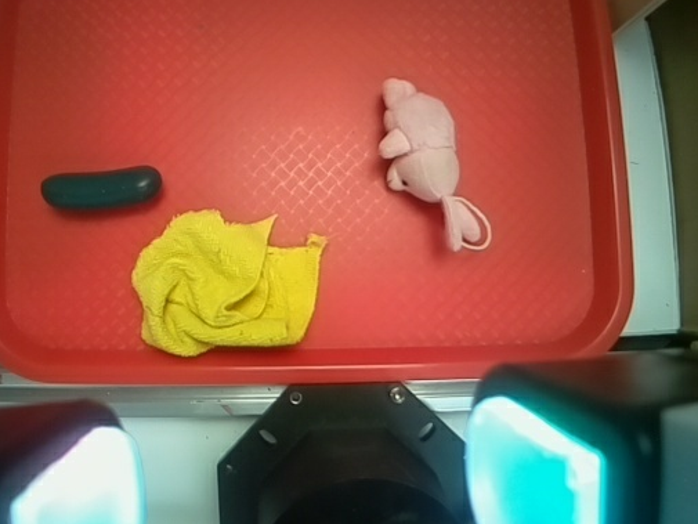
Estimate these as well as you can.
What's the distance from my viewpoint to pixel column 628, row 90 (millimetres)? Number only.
310
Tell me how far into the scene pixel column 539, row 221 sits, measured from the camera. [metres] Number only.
0.293
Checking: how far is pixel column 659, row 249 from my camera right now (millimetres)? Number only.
303
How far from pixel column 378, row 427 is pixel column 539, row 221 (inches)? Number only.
6.3
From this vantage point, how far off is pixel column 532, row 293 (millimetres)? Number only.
289
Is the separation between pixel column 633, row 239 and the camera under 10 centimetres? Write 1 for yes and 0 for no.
0
